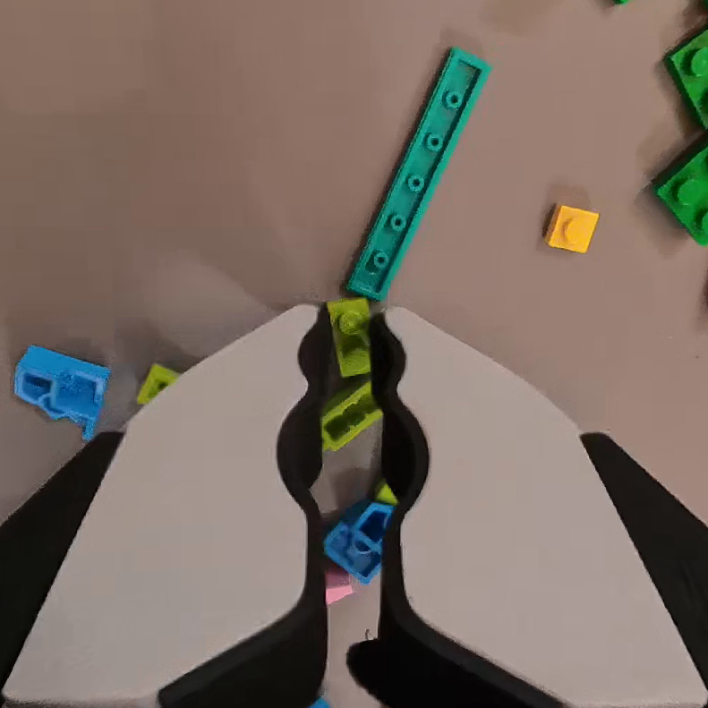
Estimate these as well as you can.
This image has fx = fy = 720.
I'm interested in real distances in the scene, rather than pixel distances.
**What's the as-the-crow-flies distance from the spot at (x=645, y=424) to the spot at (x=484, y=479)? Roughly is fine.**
9 cm

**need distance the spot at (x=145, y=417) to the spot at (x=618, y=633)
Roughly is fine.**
6 cm

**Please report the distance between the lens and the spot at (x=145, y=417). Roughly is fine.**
10 cm

